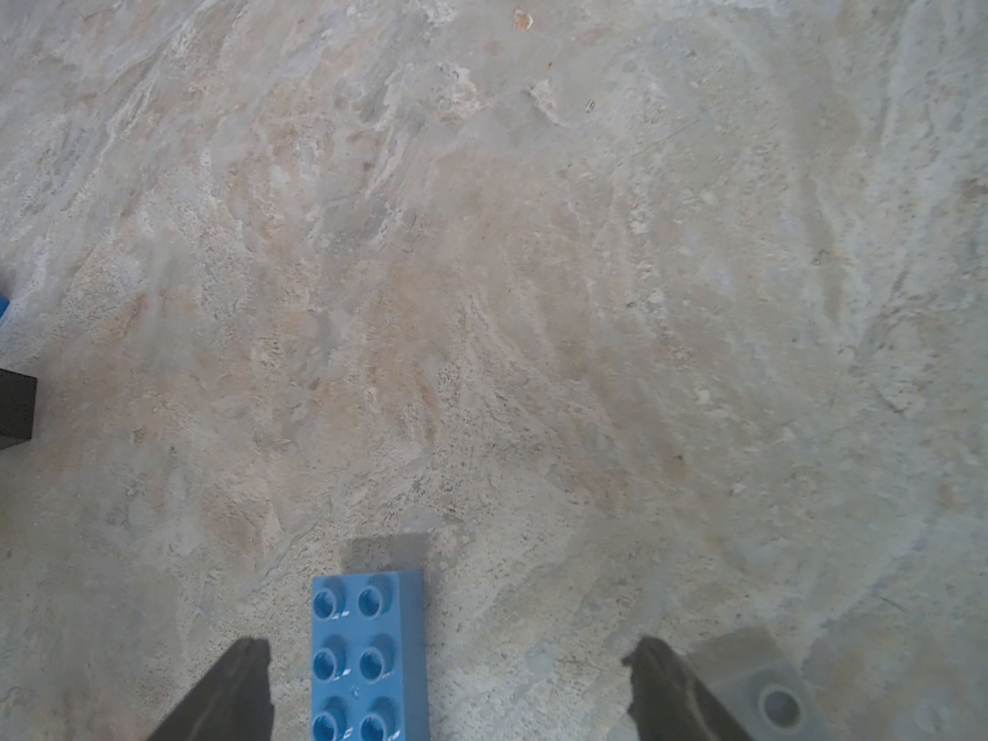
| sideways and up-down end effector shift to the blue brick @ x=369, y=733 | 2cm to the left / 8cm down |
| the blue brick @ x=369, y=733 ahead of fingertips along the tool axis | 3cm |
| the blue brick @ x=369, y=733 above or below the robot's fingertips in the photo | below |
